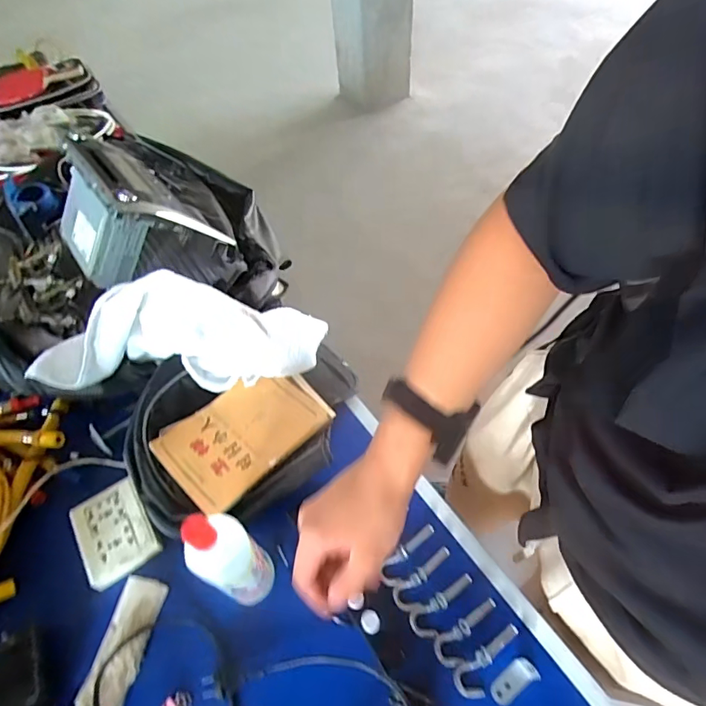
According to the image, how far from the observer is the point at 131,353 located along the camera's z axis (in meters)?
0.709

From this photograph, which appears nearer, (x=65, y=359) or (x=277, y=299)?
(x=65, y=359)

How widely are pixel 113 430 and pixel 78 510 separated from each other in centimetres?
11.4

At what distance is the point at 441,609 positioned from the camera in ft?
1.771

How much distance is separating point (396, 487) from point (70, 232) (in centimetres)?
76.1

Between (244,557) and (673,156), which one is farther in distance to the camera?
(244,557)

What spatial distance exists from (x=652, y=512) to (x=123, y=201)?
0.741 metres

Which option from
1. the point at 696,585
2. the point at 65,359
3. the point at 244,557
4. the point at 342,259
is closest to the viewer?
the point at 696,585

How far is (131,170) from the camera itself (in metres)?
0.816

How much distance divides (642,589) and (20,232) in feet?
3.679

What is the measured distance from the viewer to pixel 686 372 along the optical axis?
239 millimetres

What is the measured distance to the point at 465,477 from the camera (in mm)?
738

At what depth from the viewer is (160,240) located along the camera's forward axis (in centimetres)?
88.4

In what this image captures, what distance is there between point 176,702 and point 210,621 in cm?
8.0

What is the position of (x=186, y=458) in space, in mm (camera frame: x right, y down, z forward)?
(-220, 139, 625)

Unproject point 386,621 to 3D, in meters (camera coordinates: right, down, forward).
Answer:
(0.038, 0.305, 0.538)

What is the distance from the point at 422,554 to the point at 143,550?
1.130ft

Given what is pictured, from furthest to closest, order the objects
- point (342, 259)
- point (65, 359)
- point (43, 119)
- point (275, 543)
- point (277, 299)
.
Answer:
point (342, 259) → point (43, 119) → point (277, 299) → point (65, 359) → point (275, 543)

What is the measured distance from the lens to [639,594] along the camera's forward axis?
34.2 cm

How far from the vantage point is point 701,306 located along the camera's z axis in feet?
0.743

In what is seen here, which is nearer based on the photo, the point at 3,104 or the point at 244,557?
the point at 244,557

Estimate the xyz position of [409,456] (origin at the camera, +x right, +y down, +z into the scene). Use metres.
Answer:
(0.045, 0.082, 0.375)

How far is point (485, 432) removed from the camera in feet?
2.093
